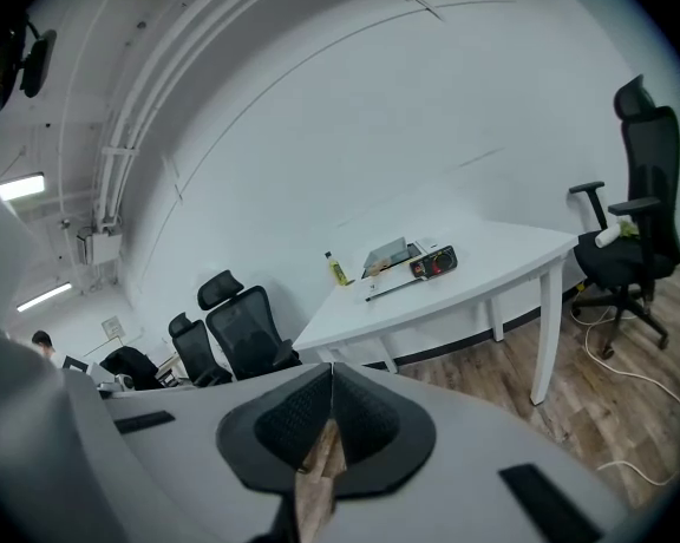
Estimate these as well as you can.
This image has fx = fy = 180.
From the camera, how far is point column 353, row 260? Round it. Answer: 1.09m
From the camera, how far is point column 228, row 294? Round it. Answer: 1.13m
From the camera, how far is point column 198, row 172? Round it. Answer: 1.21m
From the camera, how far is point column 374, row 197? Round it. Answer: 0.95m
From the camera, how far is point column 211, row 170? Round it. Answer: 1.17m
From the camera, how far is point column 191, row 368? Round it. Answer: 1.34m
